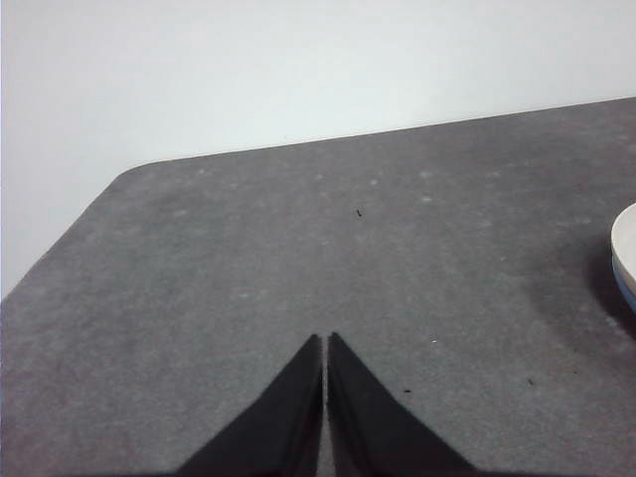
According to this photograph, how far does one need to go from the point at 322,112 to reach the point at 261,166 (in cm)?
13.6

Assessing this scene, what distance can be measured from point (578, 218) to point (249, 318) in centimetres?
32.2

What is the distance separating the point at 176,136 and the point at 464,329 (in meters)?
0.556

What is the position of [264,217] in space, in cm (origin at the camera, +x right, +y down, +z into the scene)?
(-6.9, -2.5, 51.1)

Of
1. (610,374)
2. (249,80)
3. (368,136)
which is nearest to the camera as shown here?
(610,374)

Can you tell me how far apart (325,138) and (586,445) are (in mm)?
579

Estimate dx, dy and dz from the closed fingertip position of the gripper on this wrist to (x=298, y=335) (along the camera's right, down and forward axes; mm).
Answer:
(-21, 41, 208)

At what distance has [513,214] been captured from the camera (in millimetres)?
452

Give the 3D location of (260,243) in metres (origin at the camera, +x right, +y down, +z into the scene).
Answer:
(-0.065, 0.005, 0.456)

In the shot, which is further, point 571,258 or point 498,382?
point 571,258

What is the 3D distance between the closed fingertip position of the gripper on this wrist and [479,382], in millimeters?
187

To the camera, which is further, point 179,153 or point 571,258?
point 179,153

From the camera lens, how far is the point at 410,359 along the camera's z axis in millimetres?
298

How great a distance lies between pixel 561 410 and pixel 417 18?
57.7 cm

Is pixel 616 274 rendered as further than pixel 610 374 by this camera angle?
Yes

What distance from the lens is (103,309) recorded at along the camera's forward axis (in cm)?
38.7

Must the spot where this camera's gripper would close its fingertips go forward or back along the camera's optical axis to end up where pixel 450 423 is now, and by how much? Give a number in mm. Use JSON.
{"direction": "forward", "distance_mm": 129}

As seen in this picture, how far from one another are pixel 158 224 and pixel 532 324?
0.406m

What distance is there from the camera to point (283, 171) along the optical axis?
0.631 m

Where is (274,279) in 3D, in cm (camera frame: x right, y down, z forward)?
(-4.5, 3.6, 39.7)

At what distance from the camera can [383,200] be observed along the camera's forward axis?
514 mm

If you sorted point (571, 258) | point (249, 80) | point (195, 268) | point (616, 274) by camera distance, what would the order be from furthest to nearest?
point (249, 80), point (195, 268), point (571, 258), point (616, 274)

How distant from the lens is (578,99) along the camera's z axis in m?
0.739

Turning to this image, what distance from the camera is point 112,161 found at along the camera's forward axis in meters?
0.715

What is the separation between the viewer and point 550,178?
51.5cm

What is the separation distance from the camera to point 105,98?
0.670 m

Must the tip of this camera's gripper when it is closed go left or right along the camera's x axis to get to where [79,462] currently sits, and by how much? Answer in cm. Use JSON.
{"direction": "left", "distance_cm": 14.1}
